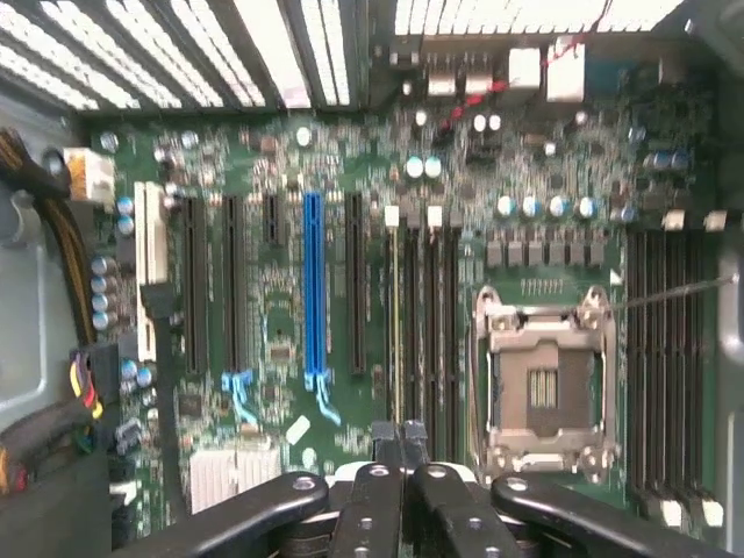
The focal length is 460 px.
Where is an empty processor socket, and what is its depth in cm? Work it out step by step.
Location: (546, 373)
Edges: (549, 307), (553, 470)
Apparent size = √((553 - 549)² + (470 - 307)²) = 163 px
True size ≈ 8.3 cm
Depth = focal length × true size / apparent size = 460 × 8.3 / 163 = 23.4 cm
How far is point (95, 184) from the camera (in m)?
0.22
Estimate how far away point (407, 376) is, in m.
0.23
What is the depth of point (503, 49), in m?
0.21
